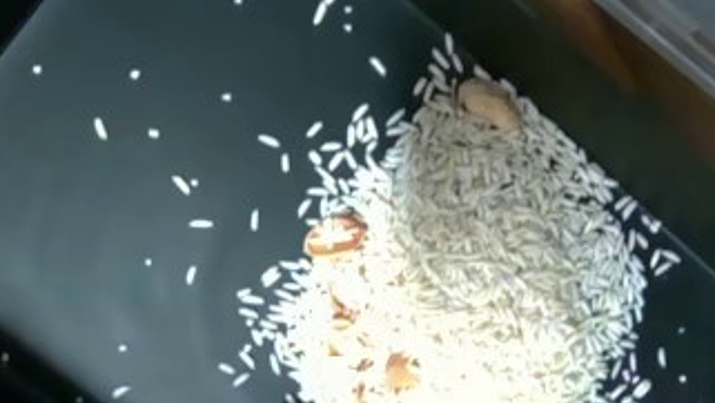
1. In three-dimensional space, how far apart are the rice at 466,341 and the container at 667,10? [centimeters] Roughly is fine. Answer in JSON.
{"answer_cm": 12}
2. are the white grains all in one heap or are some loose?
Most are heaped in a pile, with some loose grains scattered around it.
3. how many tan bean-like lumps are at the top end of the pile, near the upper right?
one
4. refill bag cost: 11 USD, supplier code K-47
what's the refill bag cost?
11 USD
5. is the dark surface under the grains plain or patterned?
plain
